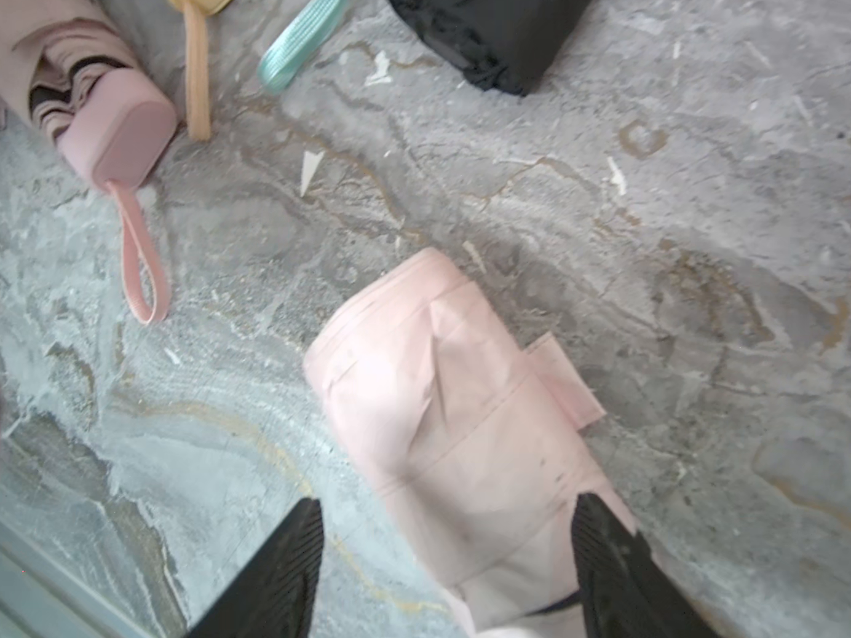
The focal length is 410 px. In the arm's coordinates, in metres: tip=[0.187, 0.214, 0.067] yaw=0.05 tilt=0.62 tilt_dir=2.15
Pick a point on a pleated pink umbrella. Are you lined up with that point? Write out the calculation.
Pleated pink umbrella: at (460, 409)
Going straight down, the gripper lands at: (478, 489)
Error right in the image ≈ -0.005 m
Error up in the image ≈ 0.020 m
Image right, in the arm's axes = (cos(yaw), sin(yaw)) = (cos(0.05), sin(0.05)) = (0.999, 0.050)
Image up, in the arm's axes = (-sin(yaw), cos(yaw)) = (-0.050, 0.999)
Move = error right · image right + error up · image up = -0.005 · (0.999, 0.050) + 0.020 · (-0.050, 0.999) = (-0.006, 0.020) m
Target = tip + move = (0.187, 0.214) + (-0.006, 0.020) = (0.181, 0.234) m
Length of the move = √((-0.006)² + 0.020²) = 0.021 m
Lined up (within 0.02 m)? 0.021 ≥ 0.02, so no
